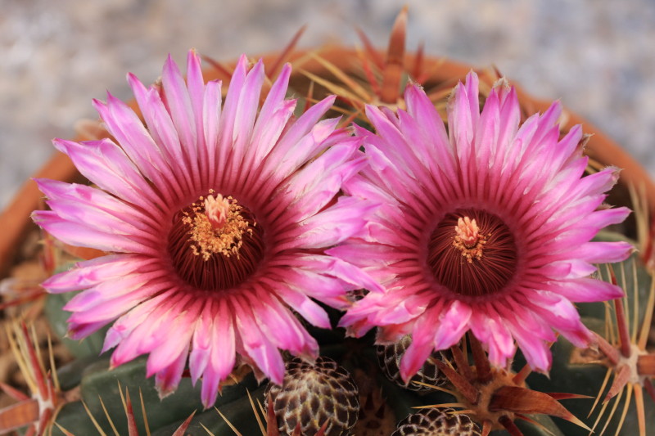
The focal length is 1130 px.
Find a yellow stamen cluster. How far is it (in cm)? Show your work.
Pixel: (216, 226)
Endpoints: (210, 190), (227, 257)
Apparent span = sqrt((227 - 210)^2 + (257 - 190)^2) = 69 px
True span: about 1.0 cm
Distance from the camera = focal length * true span / apparent span = 1130 * 1.0 / 69 = 16.4 cm
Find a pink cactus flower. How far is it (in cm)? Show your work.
Pixel: (208, 225)
Endpoints: (117, 365), (289, 68)
Apparent span = sqrt((289 - 117)^2 + (365 - 68)^2) = 343 px
True span: about 4.8 cm
Distance from the camera = focal length * true span / apparent span = 1130 * 4.8 / 343 = 15.8 cm
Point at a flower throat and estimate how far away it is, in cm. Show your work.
Pixel: (215, 242)
Endpoints: (208, 289), (222, 195)
Apparent span = sqrt((222 - 208)^2 + (289 - 195)^2) = 95 px
True span: about 1.4 cm
Distance from the camera = focal length * true span / apparent span = 1130 * 1.4 / 95 = 16.7 cm
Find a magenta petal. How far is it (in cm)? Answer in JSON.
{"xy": [418, 347], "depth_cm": 14.6}
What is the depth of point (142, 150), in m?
0.16
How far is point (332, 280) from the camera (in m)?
0.15
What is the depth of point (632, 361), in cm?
18.1
